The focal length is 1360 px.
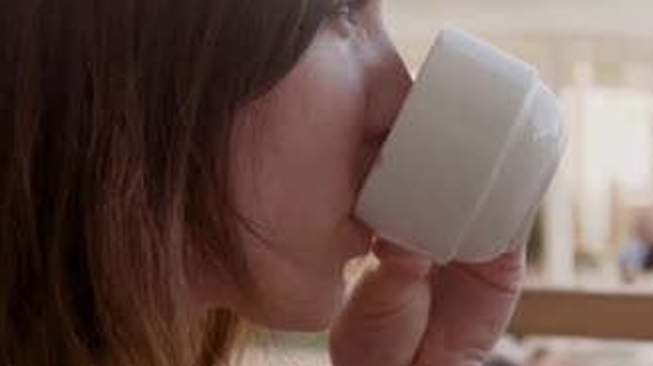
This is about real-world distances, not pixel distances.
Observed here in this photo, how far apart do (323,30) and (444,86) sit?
90 millimetres

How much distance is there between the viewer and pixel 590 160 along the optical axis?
11775 millimetres

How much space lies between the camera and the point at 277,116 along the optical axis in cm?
73

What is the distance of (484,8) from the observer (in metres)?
4.85

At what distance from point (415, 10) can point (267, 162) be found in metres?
4.16

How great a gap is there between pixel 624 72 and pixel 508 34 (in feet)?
15.3

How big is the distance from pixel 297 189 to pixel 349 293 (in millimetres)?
348

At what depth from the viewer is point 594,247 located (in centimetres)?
1043

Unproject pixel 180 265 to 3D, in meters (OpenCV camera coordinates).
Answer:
(-0.08, 0.04, 0.73)

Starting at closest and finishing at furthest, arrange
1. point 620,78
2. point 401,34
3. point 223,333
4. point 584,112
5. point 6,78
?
1. point 6,78
2. point 223,333
3. point 401,34
4. point 584,112
5. point 620,78

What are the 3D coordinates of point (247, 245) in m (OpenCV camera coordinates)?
(-0.04, 0.03, 0.75)

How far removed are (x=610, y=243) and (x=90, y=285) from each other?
10234 millimetres

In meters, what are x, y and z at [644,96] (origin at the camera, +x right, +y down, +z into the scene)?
(3.07, -0.84, 13.02)

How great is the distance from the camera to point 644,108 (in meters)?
13.1

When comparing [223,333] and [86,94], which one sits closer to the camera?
[86,94]

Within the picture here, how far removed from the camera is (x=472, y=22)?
4.81 meters

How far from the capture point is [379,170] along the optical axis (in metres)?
0.78

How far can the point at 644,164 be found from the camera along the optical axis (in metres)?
13.1

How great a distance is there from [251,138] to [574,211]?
10147 mm

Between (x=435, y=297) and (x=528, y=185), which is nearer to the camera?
(x=528, y=185)

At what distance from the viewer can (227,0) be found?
27.4 inches

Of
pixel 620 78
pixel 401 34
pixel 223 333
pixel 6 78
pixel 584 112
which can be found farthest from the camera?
pixel 620 78

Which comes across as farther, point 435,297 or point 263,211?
point 435,297
